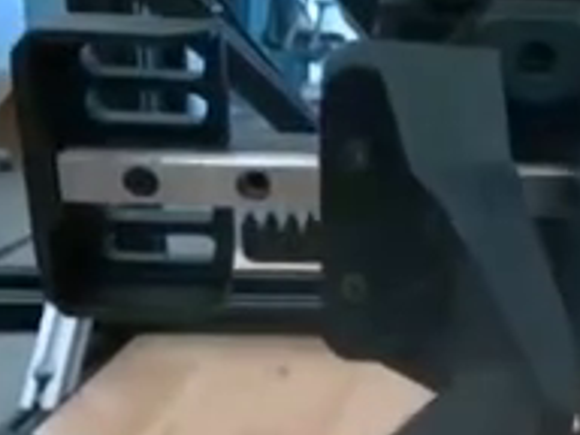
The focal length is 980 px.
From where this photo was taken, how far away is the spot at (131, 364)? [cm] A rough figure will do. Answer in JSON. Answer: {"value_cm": 60}
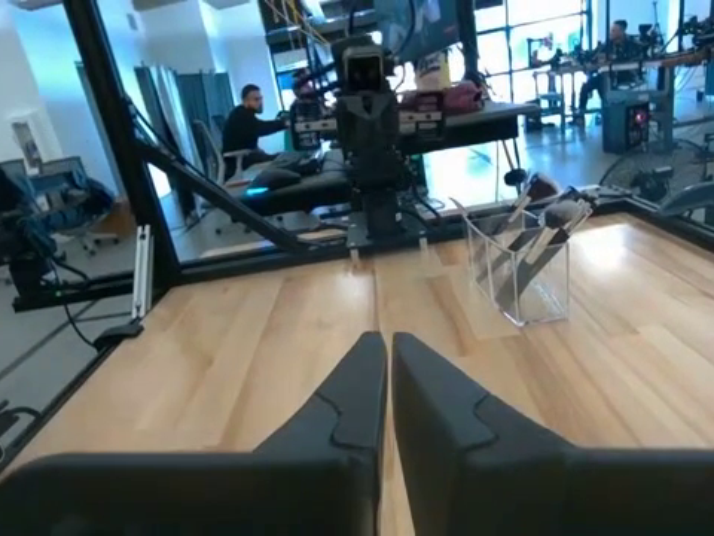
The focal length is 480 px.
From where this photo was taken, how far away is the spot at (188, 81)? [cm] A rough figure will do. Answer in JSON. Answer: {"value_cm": 482}
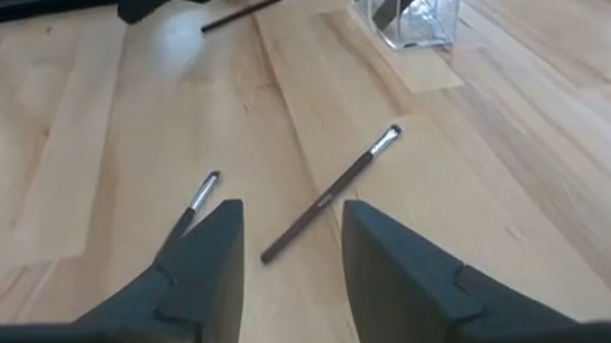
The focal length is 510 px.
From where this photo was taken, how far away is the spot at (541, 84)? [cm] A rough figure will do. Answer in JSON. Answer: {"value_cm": 38}
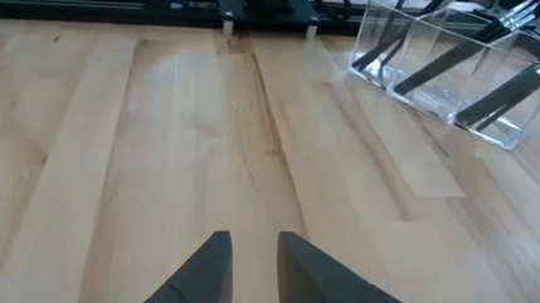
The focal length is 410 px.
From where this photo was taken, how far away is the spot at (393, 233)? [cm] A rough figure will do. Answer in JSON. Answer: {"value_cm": 29}
